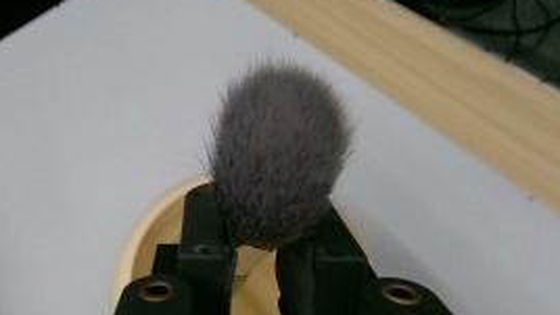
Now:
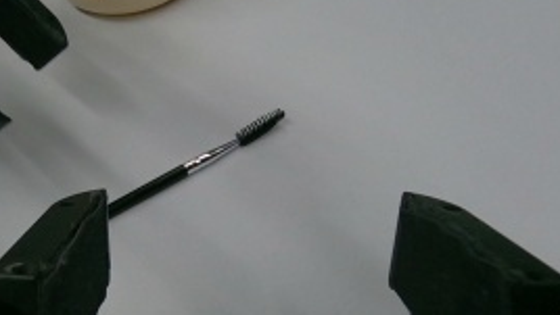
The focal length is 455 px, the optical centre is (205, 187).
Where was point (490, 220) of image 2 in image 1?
out of view
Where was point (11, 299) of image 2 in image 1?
on the gripper
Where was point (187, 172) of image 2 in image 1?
out of view
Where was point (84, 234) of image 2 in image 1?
on the gripper
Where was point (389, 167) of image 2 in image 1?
out of view
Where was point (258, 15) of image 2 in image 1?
out of view
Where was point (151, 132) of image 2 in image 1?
out of view
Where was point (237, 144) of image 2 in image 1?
out of view
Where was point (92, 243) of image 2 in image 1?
on the gripper
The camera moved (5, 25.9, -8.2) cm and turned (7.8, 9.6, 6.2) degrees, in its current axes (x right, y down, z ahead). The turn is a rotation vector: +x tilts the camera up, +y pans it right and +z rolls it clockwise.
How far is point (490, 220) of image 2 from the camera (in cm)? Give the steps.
Same point in image 1: out of view, so can't triangulate
Estimated depth ≈ 18.1 cm
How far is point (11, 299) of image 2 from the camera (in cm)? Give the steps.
Same point in image 1: it moves with the camera, so can't triangulate
Estimated depth ≈ 6.8 cm
